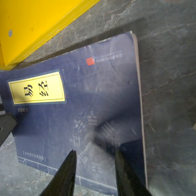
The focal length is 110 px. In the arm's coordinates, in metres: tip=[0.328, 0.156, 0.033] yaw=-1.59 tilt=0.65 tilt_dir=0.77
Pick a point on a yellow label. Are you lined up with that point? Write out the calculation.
Yellow label: at (54, 88)
Spot straight below the gripper: (99, 151)
Error right in the image ≈ -0.051 m
Error up in the image ≈ 0.056 m
Image right, in the arm's axes = (cos(yaw), sin(yaw)) = (cos(-1.59), sin(-1.59)) = (-0.019, -1.000)
Image up, in the arm's axes = (-sin(yaw), cos(yaw)) = (1.000, -0.019)
Move = error right × image right + error up × image up = -0.051 × (-0.019, -1.000) + 0.056 × (1.000, -0.019) = (0.057, 0.050) m
Target = tip + move = (0.328, 0.156) + (0.057, 0.050) = (0.385, 0.206) m
Length of the move = √(0.057² + 0.050²) = 0.076 m
Lined up (within 0.02 m)? 0.076 ≥ 0.02, so no
